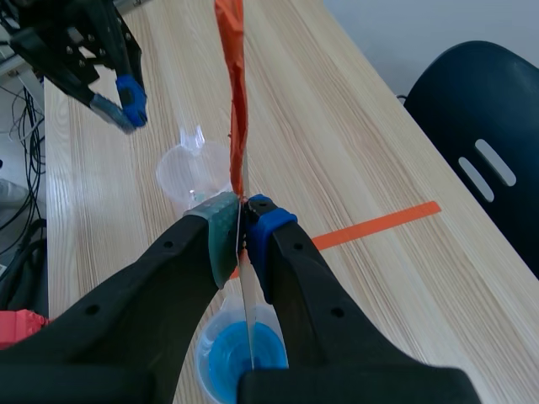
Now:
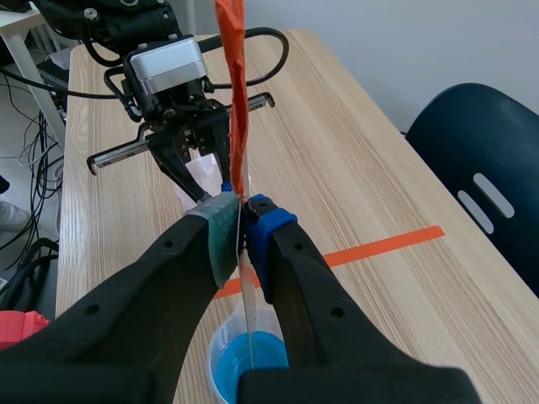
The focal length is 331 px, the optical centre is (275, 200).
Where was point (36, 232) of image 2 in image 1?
[36, 209]
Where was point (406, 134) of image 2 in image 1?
[405, 97]
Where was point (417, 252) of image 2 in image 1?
[412, 230]
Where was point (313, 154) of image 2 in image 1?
[305, 128]
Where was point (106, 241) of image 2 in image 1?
[94, 231]
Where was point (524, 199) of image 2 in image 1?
[527, 167]
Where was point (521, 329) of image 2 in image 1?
[514, 306]
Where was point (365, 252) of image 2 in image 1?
[359, 233]
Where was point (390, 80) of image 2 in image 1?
[390, 35]
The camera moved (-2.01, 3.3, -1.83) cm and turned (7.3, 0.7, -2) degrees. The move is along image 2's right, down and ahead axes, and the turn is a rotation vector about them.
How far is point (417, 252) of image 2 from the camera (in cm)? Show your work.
In image 1: (412, 230)
Lens distortion: small
Without the rotation = (412, 230) rotated by (-7.3, -0.7, 2) degrees = (408, 278)
Disparity in y = 278 - 252 = 26 px
Pixels from centre = 278 - 200 = 78 px
Depth = (focal length * move down - pixels from centre * move ahead) / disparity = (331 * 3.3 - 78 * (-1.83)) / 26 = (1092.3 - (-142.74)) / 26 = 1235.04 / 26 = 47.5 cm
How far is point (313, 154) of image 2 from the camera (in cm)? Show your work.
In image 1: (305, 128)
Lens distortion: small
Without the rotation = (305, 128) rotated by (-7.3, -0.7, 2) degrees = (302, 172)
Disparity in y = 172 - 154 = 18 px
Pixels from centre = 172 - 200 = -28 px
Depth = (focal length * move down - pixels from centre * move ahead) / disparity = (331 * 3.3 - (-28) * (-1.83)) / 18 = (1092.3 - 51.24) / 18 = 1041.06 / 18 = 57.8 cm
